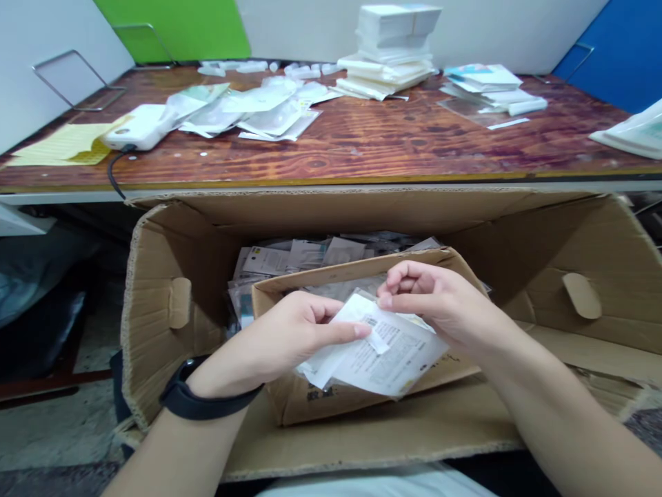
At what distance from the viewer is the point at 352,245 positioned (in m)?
0.537

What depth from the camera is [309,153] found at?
35.1 centimetres

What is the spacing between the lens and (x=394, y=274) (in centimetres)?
20.0

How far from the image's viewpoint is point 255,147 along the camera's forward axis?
0.360m

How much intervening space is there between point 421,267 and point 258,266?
433mm

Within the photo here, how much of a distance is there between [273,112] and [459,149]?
32.7 cm

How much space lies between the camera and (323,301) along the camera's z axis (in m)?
0.185

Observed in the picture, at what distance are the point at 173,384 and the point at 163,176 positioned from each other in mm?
339

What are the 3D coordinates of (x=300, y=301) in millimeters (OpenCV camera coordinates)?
(-24, 58, 177)

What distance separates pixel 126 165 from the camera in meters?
0.334

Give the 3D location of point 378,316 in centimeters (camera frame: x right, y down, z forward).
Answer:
(4.3, 8.0, 19.1)

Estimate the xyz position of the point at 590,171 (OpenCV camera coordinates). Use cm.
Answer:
(40.7, -15.8, 32.2)

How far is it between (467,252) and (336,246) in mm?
380

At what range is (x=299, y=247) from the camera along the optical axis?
56.4cm

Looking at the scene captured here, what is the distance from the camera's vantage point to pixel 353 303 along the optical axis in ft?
0.624

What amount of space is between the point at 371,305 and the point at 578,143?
53.1cm

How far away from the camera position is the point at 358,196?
262mm
